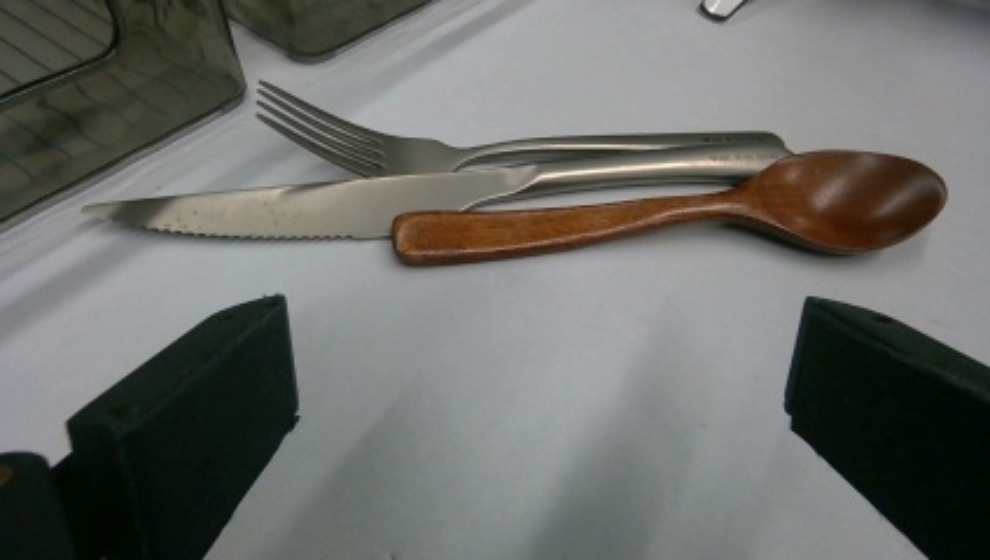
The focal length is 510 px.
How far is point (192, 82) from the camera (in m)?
0.157
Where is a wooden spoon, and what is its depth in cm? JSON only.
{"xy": [844, 201], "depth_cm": 16.6}
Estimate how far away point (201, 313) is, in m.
0.130
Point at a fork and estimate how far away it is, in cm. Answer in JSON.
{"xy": [372, 152], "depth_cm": 16.5}
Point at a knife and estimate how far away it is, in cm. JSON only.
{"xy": [351, 208], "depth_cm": 15.2}
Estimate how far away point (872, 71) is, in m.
0.253
